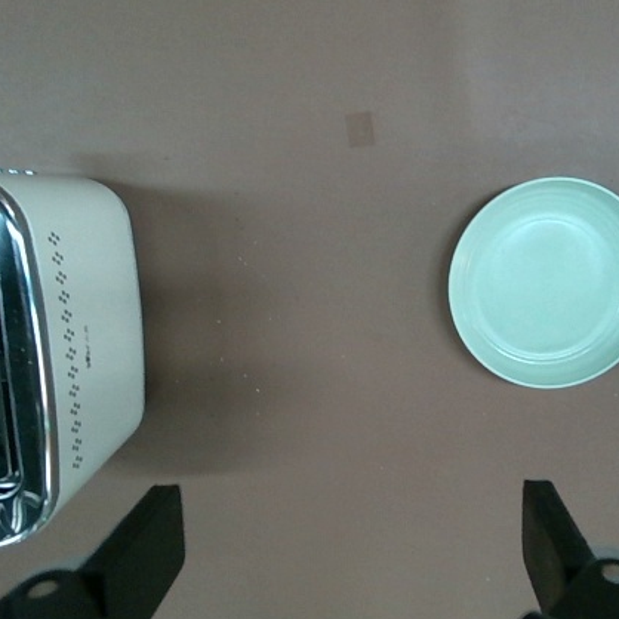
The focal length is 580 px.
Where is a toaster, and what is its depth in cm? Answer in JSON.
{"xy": [30, 350], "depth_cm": 35.6}
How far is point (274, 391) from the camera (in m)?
0.55
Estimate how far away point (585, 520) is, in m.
0.59
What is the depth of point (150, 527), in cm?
12.9
